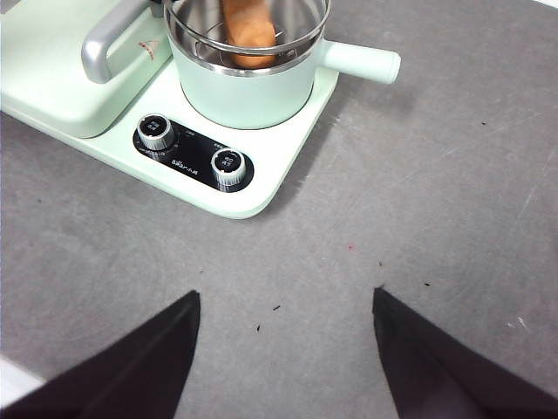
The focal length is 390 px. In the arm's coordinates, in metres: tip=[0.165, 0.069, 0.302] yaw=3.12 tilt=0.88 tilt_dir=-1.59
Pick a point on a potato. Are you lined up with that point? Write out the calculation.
Potato: at (248, 31)
Where the gripper would land if it went straight down: (280, 386)
Gap right in the image ≈ -0.037 m
Gap up in the image ≈ 0.298 m
Image right, in the arm's axes = (cos(yaw), sin(yaw)) = (cos(3.12), sin(3.12)) = (-1.000, 0.022)
Image up, in the arm's axes = (-sin(yaw), cos(yaw)) = (-0.022, -1.000)
Move = gap right * image right + gap up * image up = -0.037 * (-1.000, 0.022) + 0.298 * (-0.022, -1.000) = (0.030, -0.299) m
Target = tip + move = (0.165, 0.069) + (0.030, -0.299) = (0.195, -0.230) m
Length of the move = sqrt(0.030^2 + (-0.299)^2) = 0.301 m
Lined up (within 0.02 m)? 0.301 >= 0.02, so no
